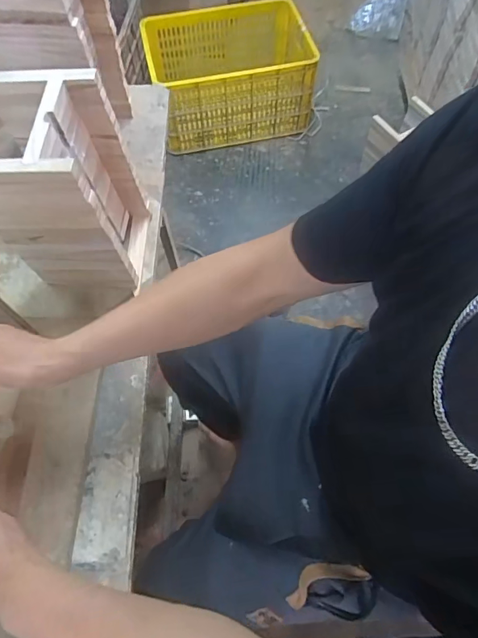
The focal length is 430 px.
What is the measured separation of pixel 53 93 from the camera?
526mm

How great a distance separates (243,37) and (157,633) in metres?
1.90

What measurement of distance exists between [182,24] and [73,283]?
1.36 metres

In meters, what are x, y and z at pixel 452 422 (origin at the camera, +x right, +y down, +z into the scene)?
(0.121, 0.058, 0.244)

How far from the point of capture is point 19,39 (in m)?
0.60

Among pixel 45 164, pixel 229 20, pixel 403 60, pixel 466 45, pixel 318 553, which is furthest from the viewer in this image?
pixel 403 60

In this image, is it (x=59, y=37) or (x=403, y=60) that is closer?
(x=59, y=37)

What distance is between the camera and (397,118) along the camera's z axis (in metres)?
1.70

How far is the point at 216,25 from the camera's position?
1611 mm

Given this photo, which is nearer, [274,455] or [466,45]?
[274,455]

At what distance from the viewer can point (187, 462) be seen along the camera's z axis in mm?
1214

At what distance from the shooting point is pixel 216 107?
1.57 metres

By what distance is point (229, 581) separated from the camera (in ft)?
1.99

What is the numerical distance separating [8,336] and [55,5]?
0.44 meters

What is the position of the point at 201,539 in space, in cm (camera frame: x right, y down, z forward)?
(-5.5, 32.2, 63.2)

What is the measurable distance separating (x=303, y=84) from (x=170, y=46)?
0.56m

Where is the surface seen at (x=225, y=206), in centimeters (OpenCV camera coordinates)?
(-5.0, -41.6, 158.6)

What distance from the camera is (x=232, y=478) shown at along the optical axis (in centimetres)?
66.5

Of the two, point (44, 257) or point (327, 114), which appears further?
point (327, 114)

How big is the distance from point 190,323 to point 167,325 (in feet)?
0.08

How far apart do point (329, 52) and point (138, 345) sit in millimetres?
1895

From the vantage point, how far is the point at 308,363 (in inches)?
27.00

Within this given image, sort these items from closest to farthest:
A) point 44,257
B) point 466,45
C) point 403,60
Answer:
point 44,257 → point 466,45 → point 403,60
